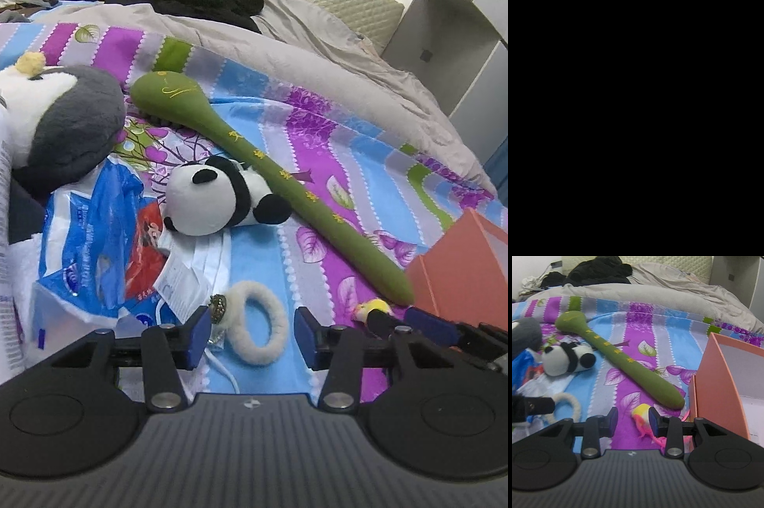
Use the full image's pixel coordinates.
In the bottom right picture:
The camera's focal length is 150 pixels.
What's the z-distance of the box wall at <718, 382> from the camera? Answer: 140 mm
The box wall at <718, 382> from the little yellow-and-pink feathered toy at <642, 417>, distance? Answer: 107 mm
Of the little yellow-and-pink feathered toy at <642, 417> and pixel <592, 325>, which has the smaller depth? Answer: The little yellow-and-pink feathered toy at <642, 417>
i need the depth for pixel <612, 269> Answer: 644 mm
